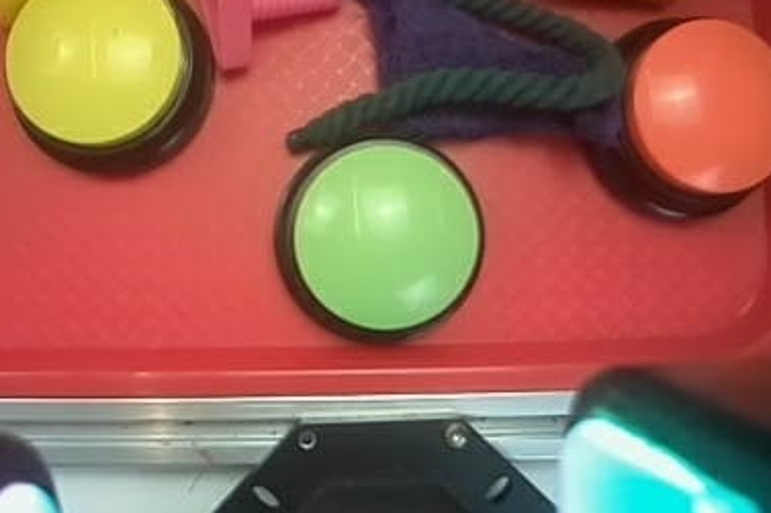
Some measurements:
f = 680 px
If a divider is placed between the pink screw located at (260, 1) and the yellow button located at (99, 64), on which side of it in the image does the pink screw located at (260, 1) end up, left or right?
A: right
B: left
A
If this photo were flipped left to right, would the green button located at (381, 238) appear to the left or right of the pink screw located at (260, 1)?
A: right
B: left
B
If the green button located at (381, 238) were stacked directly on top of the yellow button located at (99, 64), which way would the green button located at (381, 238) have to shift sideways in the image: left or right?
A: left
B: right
A
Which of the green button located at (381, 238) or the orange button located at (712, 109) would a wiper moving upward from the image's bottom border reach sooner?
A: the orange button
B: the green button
B
